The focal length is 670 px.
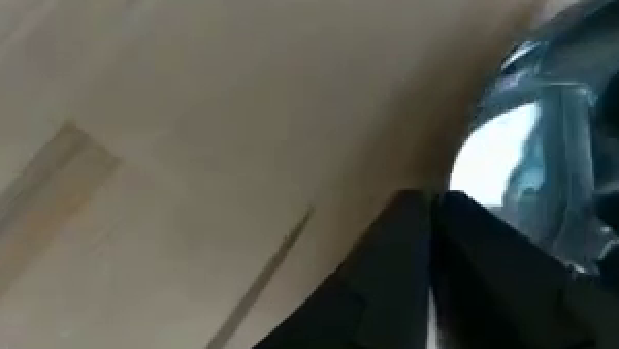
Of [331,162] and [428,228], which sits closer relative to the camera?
[428,228]

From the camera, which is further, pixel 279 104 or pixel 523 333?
pixel 279 104

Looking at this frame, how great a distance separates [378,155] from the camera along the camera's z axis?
0.434 ft

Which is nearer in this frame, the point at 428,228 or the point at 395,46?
the point at 428,228

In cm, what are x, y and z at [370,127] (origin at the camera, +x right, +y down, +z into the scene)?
(1.2, -0.9, 13.1)

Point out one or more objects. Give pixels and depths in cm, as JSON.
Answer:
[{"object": "small round dish", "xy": [603, 147], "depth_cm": 14.0}]

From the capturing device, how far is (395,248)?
0.083 metres

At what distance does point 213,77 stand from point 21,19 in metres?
0.030

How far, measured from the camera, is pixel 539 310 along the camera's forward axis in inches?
2.61

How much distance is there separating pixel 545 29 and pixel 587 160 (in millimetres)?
29

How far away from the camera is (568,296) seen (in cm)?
6.8

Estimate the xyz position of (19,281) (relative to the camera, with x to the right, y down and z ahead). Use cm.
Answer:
(-4.4, 1.6, 11.0)

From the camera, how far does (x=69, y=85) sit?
10.7 centimetres

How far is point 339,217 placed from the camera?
131 millimetres

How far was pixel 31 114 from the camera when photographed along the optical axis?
10.6cm

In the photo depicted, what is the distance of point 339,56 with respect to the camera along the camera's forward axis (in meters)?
0.125

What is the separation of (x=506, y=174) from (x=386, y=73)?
32 mm
